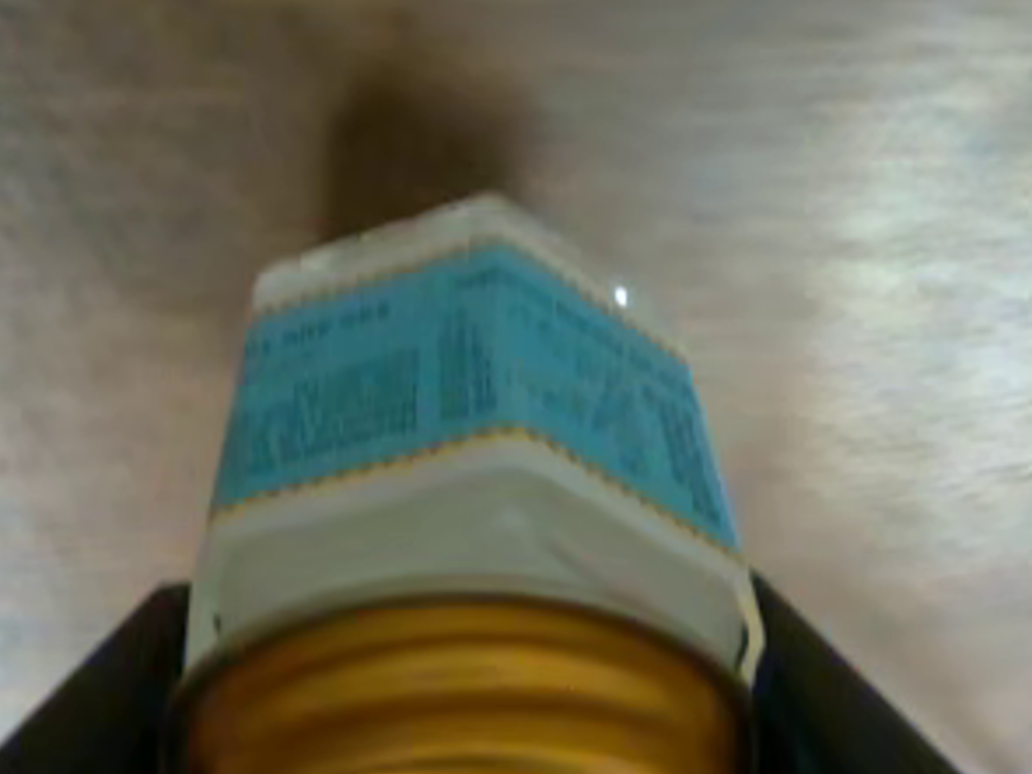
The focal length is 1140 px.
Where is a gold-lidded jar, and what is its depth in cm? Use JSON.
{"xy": [425, 726], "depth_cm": 6.4}
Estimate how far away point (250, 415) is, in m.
0.087
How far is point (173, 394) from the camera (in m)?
0.124
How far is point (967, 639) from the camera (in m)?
0.178
